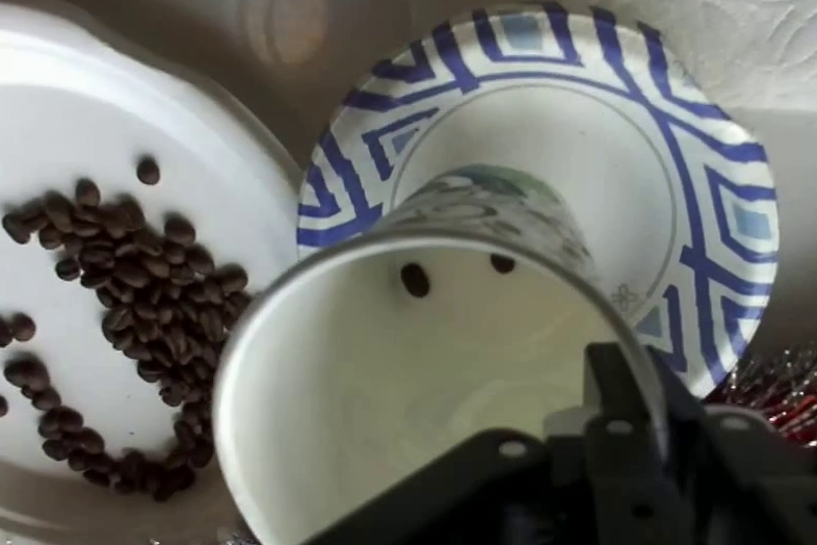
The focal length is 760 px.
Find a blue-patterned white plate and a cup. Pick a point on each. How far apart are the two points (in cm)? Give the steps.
Blue-patterned white plate: pixel (545, 92), depth ≈ 24.0 cm
Cup: pixel (406, 346), depth ≈ 21.6 cm
Gap in the image plane ≈ 8.9 cm
Depth gap = 24.0 − 21.6 = 2.4 cm
Distance = √(gap in the image plane² + depth gap²) = √(8.9² + 2.4²) = 9.2 cm
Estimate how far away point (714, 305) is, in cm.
24.8
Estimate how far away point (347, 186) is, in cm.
23.0
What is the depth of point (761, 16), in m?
0.23
